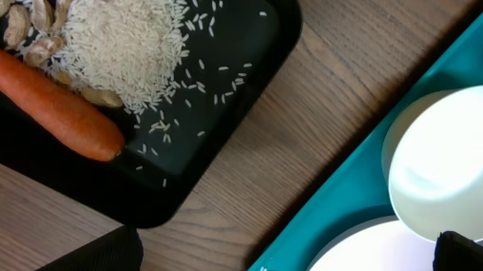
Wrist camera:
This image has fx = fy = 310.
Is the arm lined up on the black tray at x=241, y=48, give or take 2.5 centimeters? No.
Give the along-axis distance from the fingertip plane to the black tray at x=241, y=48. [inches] 6.0 inches.
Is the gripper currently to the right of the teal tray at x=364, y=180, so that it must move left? No.
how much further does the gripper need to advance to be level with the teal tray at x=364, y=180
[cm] 14.7 centimeters.
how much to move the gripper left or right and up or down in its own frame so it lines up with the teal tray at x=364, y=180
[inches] Right by 2.5 inches and down by 3.1 inches.
